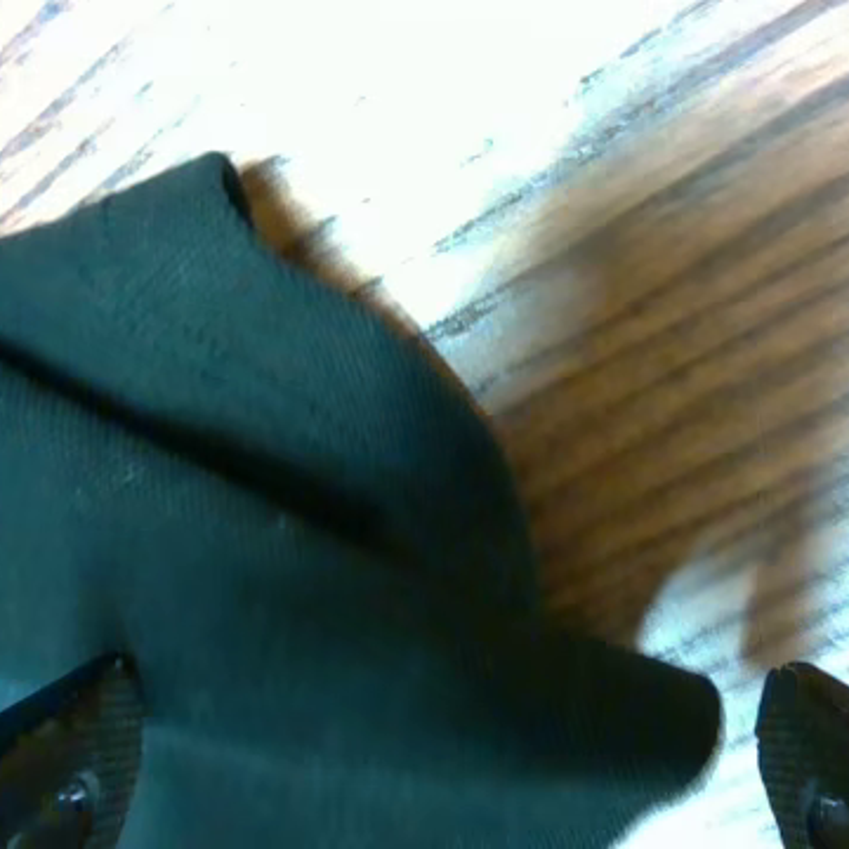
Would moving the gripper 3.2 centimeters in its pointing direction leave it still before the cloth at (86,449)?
nope
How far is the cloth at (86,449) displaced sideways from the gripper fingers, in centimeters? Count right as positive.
-4.7
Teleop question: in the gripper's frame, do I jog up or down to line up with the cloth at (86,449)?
up
